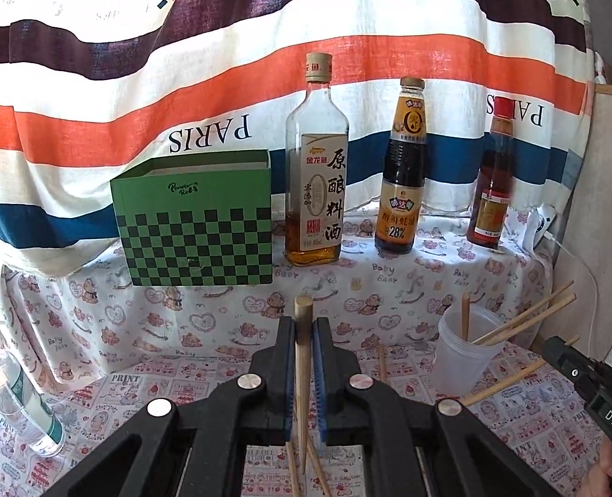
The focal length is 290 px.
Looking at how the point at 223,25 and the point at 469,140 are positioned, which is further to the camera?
the point at 469,140

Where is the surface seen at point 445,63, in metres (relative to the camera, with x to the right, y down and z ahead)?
(0.179, -0.235, 0.282)

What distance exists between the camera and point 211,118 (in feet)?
1.18

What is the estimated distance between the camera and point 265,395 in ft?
0.24

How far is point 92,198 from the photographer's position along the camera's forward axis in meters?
0.31

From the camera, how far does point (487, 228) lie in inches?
16.35

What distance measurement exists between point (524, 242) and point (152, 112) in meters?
0.62

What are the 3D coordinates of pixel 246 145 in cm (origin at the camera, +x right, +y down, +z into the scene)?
(-7.9, -13.7, 36.4)

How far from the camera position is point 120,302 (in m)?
0.33

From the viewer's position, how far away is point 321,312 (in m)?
0.38

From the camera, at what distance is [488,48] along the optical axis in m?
0.31

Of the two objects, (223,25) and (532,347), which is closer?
(223,25)

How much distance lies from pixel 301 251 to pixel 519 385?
400 mm

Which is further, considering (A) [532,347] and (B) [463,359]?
(A) [532,347]

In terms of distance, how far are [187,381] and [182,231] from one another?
0.712 ft

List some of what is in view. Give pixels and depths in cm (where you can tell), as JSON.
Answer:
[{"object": "cup", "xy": [465, 354], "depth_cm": 29.0}, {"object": "wooden chopstick", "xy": [301, 388]}, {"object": "green checkered box", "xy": [194, 223], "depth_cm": 28.1}, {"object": "spray bottle", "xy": [18, 388]}]

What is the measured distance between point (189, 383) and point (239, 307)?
0.443 feet

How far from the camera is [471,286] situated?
0.40 metres
